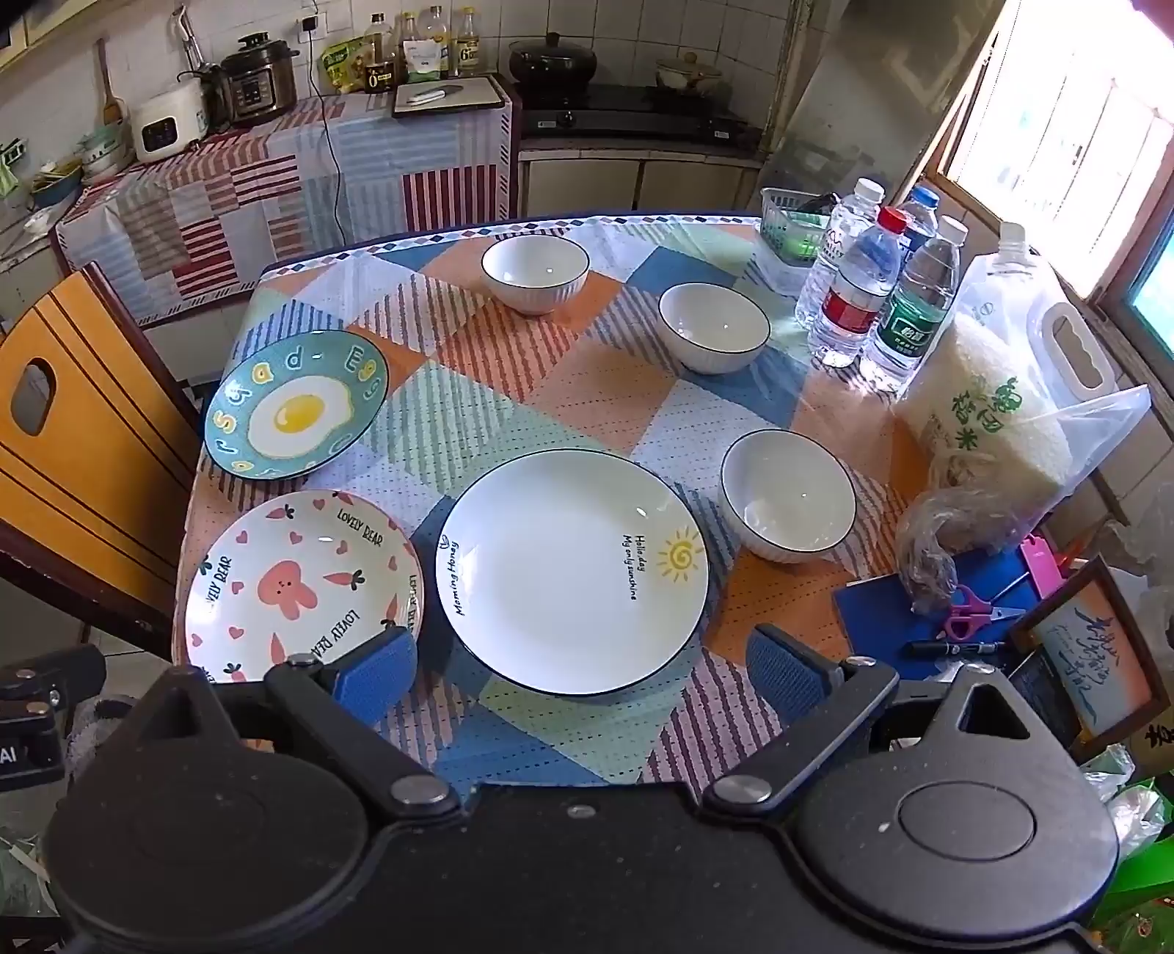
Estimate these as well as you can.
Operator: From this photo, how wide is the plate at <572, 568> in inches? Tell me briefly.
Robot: Looks like 8.0 in.
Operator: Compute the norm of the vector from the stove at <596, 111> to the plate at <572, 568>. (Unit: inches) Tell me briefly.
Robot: Straight line: 55.2 in.
